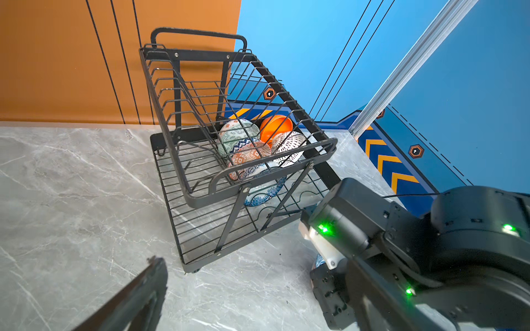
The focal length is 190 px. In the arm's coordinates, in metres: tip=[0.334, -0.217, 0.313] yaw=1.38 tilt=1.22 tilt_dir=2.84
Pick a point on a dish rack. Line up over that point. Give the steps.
Dish rack: at (201, 54)
Spot straight below the gripper: (204, 320)
Gap right in the image ≈ -0.091 m
Gap up in the image ≈ 0.337 m
Image right, in the arm's axes = (cos(yaw), sin(yaw)) = (cos(1.38), sin(1.38)) = (0.190, 0.982)
Image up, in the arm's axes = (-sin(yaw), cos(yaw)) = (-0.982, 0.190)
Move = gap right * image right + gap up * image up = -0.091 * (0.190, 0.982) + 0.337 * (-0.982, 0.190) = (-0.348, -0.025) m
Target = tip + move = (0.334, -0.217) + (-0.348, -0.025) = (-0.014, -0.242) m
Distance to move = sqrt((-0.348)^2 + (-0.025)^2) = 0.349 m
Lined up to begin with (within 0.02 m)? 0.349 >= 0.02, so no
